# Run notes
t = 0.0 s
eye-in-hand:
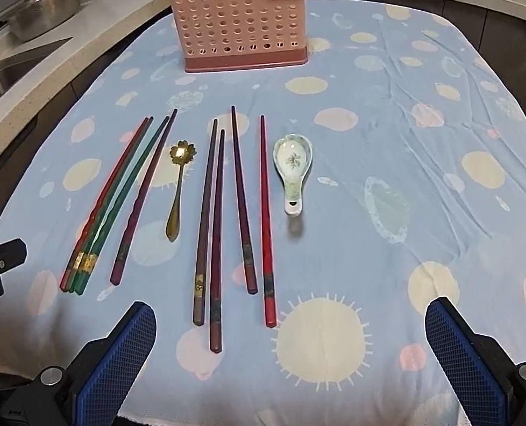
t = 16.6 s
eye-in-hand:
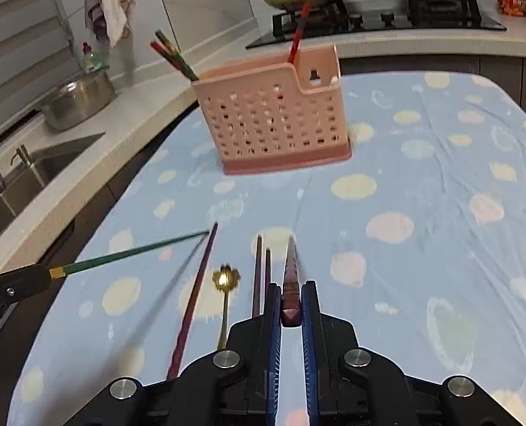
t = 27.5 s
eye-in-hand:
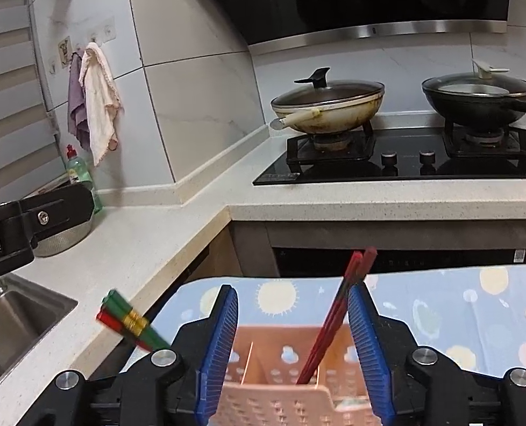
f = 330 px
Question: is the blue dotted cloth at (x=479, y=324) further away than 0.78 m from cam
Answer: nope

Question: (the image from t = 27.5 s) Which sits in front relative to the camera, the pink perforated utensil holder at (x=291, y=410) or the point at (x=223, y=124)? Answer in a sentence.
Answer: Of the pink perforated utensil holder at (x=291, y=410) and the point at (x=223, y=124), nearest the camera position is the pink perforated utensil holder at (x=291, y=410).

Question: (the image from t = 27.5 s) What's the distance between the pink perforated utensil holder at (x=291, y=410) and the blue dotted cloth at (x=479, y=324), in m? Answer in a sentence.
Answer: The pink perforated utensil holder at (x=291, y=410) and the blue dotted cloth at (x=479, y=324) sit about 0.299 m from each other.

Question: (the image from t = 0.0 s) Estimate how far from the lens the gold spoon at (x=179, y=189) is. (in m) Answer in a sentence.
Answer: Seen from the camera, the gold spoon at (x=179, y=189) lies at a depth of 0.318 m.

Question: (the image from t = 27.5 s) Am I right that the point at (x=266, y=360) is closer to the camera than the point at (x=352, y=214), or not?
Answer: yep

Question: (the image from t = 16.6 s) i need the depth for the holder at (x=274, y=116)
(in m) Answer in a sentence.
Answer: The scene depth at the holder at (x=274, y=116) is 0.407 m.

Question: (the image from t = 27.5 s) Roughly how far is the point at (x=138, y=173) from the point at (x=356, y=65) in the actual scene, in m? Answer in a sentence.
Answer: The direct distance between the point at (x=138, y=173) and the point at (x=356, y=65) works out to 0.791 m.

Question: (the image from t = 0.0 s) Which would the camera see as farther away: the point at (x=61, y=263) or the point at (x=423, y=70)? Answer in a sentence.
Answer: Looking at the point at (x=61, y=263) and the point at (x=423, y=70), the one further back is the point at (x=423, y=70).

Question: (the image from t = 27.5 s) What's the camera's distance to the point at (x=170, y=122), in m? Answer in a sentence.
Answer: The point at (x=170, y=122) appears at a camera distance of 0.798 m.

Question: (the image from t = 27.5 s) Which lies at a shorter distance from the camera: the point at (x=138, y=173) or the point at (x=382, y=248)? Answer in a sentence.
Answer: The nearer to the camera, of the point at (x=138, y=173) and the point at (x=382, y=248), is the point at (x=382, y=248).

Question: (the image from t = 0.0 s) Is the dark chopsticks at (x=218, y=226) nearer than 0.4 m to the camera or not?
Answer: yep

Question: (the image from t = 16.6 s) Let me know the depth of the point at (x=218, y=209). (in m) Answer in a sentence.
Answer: Seen from the camera, the point at (x=218, y=209) lies at a depth of 0.422 m.

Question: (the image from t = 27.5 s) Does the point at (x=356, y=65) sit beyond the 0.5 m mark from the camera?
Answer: yep

